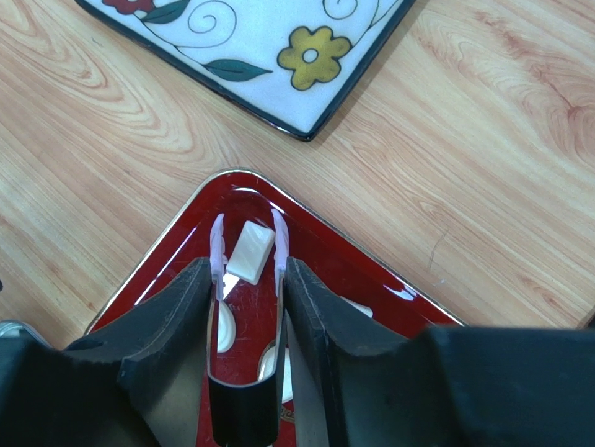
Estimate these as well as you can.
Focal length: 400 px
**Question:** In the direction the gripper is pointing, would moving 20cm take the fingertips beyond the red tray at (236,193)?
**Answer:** yes

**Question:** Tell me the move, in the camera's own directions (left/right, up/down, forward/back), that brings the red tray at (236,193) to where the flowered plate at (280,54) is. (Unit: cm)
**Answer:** right: 3.0; up: 9.4; forward: 0.8

